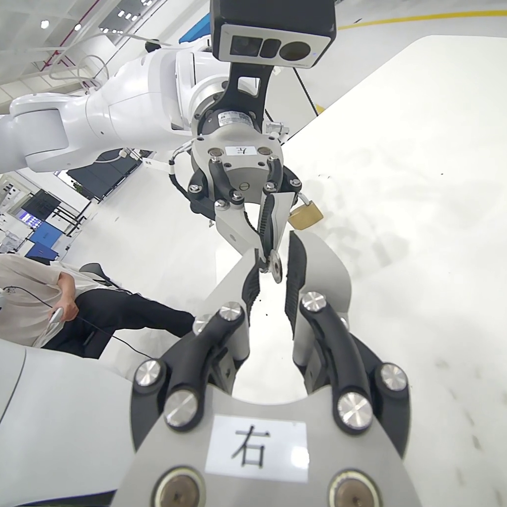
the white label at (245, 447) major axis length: 0.022 metres
